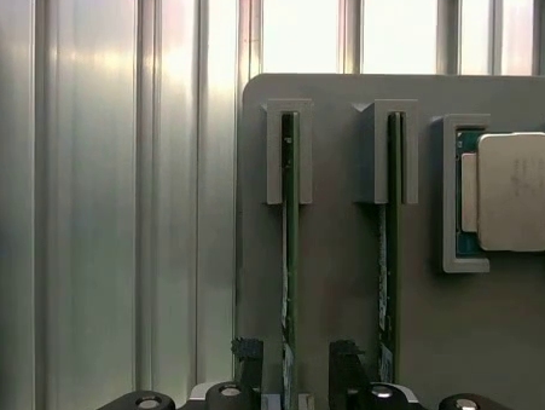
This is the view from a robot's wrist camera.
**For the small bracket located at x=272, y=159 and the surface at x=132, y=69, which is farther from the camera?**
surface at x=132, y=69

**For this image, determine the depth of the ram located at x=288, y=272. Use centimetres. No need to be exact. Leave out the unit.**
17

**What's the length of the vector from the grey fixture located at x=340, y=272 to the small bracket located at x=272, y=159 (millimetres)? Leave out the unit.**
53

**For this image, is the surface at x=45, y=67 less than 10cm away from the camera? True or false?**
False.

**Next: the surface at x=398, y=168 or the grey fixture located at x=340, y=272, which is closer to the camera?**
surface at x=398, y=168

